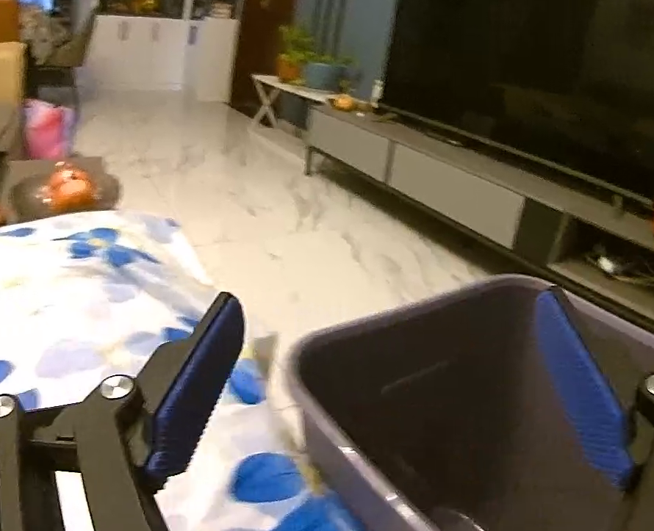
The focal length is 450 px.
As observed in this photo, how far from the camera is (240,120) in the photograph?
11.440 ft

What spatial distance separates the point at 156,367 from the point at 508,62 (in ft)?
5.853

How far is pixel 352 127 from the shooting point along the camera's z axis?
2007 millimetres

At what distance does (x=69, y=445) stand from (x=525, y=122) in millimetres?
1731

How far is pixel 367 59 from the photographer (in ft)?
7.968

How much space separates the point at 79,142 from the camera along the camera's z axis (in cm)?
247.3

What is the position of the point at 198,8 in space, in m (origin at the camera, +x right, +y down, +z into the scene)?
(-1.463, -2.628, 4.080)

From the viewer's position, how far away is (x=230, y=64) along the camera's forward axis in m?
4.174

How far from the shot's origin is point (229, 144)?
2.832 m

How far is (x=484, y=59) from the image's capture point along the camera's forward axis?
159.6cm

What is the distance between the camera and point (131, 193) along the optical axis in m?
1.915

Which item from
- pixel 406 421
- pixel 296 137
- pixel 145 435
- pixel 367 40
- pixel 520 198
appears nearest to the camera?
pixel 145 435

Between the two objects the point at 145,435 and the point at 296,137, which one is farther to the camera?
the point at 296,137

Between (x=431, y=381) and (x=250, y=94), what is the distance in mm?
3978

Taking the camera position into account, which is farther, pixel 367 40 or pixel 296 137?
pixel 296 137

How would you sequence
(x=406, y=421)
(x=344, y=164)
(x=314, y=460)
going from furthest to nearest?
(x=344, y=164) > (x=406, y=421) > (x=314, y=460)

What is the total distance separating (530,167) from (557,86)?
35.1cm

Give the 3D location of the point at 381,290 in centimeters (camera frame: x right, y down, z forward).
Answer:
(17.5, 8.2, 145.7)

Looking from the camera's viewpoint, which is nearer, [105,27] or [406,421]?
[406,421]

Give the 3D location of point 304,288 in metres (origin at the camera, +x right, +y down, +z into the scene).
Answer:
(-0.071, 0.072, 1.421)

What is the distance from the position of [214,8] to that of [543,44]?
12.234ft

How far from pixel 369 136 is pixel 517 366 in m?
1.706

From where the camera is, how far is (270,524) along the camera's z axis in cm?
17.6
